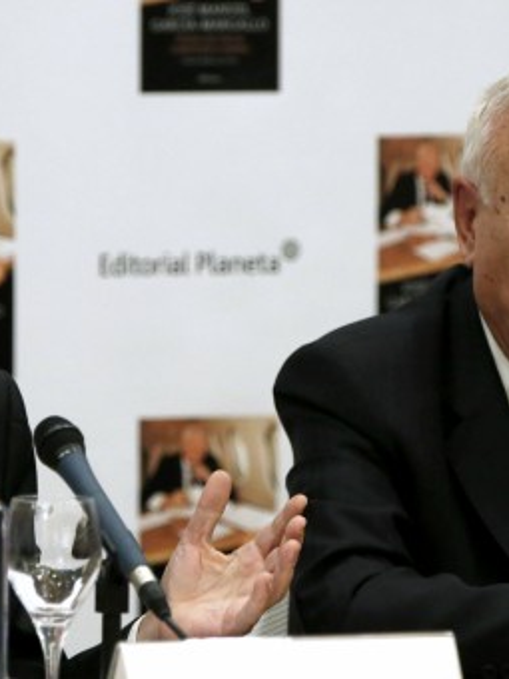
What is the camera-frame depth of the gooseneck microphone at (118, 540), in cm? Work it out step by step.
Opposite edges: (61, 416), (178, 638)
True span across the line of sight: about 34.0 cm
Span in the image = sqrt((178 - 61)^2 + (638 - 416)^2) = 251 px
Focal length: about 4320 px
Depth = focal length * true span / span in the image = 4320 * 34.0 / 251 = 585.2 cm
